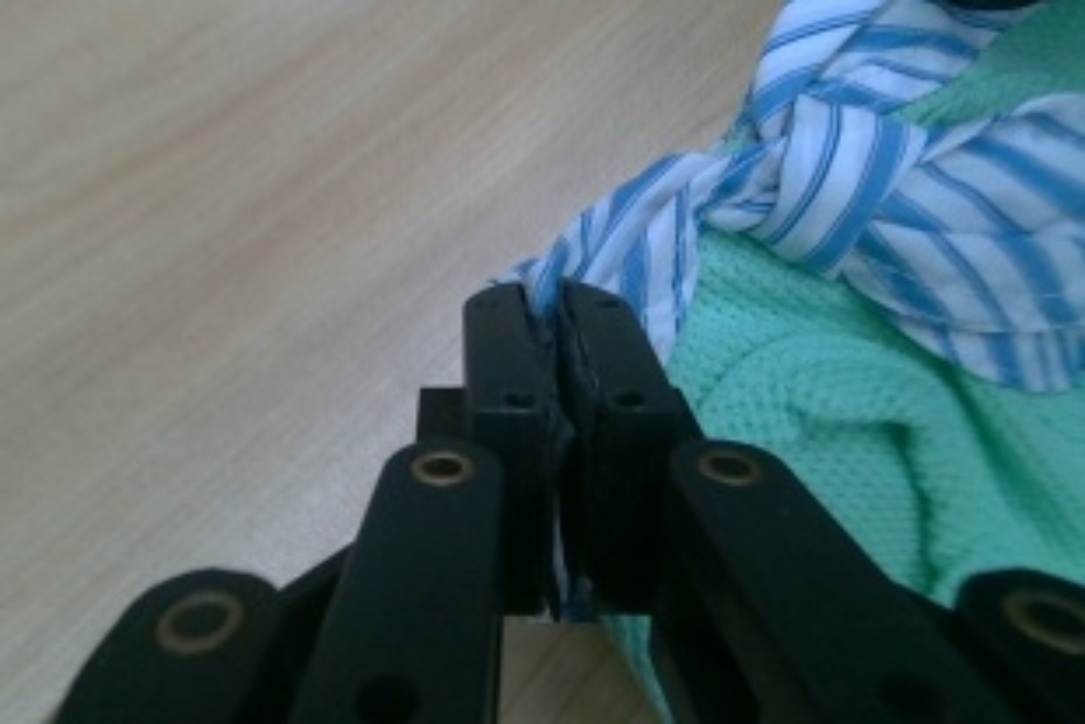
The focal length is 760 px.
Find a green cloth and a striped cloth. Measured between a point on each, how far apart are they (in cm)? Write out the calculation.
Green cloth: pixel (974, 473), depth ≈ 11.2 cm
Striped cloth: pixel (1009, 225), depth ≈ 13.2 cm
Offset in the image plane ≈ 4.4 cm
Depth offset = 13.2 − 11.2 = 2.0 cm
Total distance = √(offset in the image plane² + depth offset²) = √(4.4² + 2.0²) = 4.8 cm
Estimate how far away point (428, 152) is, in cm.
15.9
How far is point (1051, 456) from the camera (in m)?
0.113
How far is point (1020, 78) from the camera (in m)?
0.136
